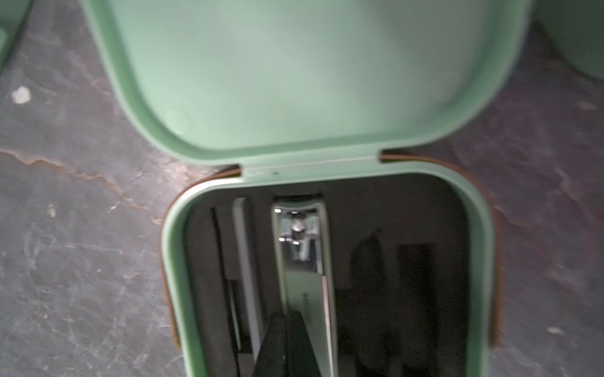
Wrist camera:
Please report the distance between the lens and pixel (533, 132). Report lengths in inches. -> approx. 3.7 inches
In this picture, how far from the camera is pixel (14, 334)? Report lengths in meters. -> approx. 0.125 meters
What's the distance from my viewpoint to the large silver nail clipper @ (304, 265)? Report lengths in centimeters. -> approx. 9.9 centimeters
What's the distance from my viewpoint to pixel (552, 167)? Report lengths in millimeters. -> approx. 97 millimeters
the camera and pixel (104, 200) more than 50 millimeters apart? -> yes
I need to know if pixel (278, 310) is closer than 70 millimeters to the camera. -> no
